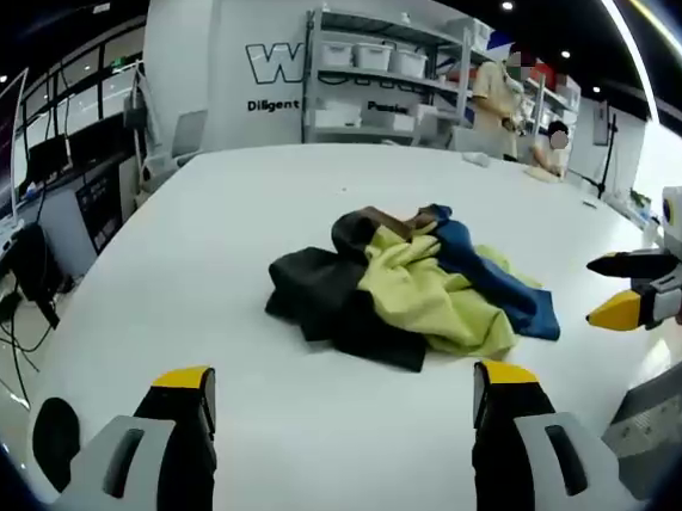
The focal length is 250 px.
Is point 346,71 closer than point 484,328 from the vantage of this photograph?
No

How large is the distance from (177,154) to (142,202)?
546mm

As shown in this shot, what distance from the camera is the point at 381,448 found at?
0.448 feet

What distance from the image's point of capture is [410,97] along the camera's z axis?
2489 millimetres

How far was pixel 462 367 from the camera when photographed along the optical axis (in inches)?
7.54

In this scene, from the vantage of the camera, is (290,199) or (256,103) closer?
(290,199)

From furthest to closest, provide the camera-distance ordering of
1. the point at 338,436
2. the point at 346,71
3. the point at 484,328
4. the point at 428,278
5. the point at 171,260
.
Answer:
the point at 346,71
the point at 171,260
the point at 428,278
the point at 484,328
the point at 338,436

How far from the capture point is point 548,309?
0.242 m

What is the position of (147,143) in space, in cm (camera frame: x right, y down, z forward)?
(-178.0, -101.7, 164.8)

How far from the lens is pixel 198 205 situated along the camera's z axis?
0.447 metres

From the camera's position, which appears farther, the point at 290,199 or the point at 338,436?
the point at 290,199

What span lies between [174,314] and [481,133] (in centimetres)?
167.4

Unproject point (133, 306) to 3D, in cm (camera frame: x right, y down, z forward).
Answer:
(-24.6, 6.0, 22.1)

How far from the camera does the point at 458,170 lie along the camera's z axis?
2.662ft

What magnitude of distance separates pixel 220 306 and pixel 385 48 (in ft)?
7.603

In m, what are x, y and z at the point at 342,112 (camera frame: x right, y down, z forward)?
(0.007, -1.269, 2.004)

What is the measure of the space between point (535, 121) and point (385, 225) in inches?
145.67

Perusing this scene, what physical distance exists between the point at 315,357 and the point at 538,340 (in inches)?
9.49

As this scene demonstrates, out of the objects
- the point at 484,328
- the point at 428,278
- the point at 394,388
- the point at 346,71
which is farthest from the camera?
the point at 346,71

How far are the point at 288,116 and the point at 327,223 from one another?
7.841 feet

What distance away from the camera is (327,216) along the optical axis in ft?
1.370

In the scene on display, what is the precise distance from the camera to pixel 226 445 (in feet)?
0.417

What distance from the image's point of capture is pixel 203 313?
0.752 ft
